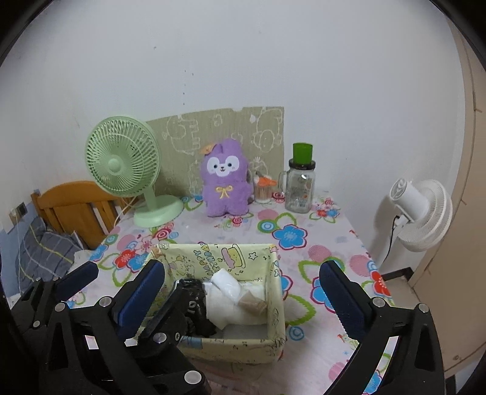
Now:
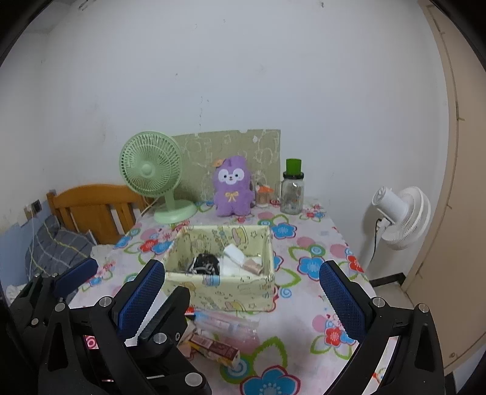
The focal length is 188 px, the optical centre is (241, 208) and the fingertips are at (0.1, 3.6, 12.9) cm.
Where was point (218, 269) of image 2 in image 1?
[204, 306]
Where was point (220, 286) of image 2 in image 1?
[204, 349]
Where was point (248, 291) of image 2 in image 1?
[246, 354]
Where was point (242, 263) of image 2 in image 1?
[238, 300]
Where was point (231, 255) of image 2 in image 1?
[222, 287]
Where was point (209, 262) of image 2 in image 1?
[192, 297]
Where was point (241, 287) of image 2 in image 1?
[235, 352]
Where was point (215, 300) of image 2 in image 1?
[201, 355]
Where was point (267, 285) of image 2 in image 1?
[273, 350]
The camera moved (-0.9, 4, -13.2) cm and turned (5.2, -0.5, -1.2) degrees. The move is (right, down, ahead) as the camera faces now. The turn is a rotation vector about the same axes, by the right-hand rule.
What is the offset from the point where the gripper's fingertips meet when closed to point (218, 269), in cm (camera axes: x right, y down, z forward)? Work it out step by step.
In image 1: (204, 306)
Lens distortion: too large to triangulate
Estimated depth ~ 35.5 cm
Right of the camera ~ -4.5 cm
Down from the camera ~ 12.1 cm
Offset = (right, down, depth) - fingertips = (-4.5, 12.1, 35.5) - (0.1, 3.6, 12.9) = (-4.6, 8.5, 22.6) cm
Between the fingers? no
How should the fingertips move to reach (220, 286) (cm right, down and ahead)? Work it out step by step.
In image 1: (204, 349)
Lens distortion: too large to triangulate
Estimated depth ~ 27.2 cm
Right of the camera ~ -3.3 cm
Down from the camera ~ 12.2 cm
Offset = (right, down, depth) - fingertips = (-3.3, 12.2, 27.2) - (0.1, 3.6, 12.9) = (-3.4, 8.6, 14.3) cm
Between the fingers? no
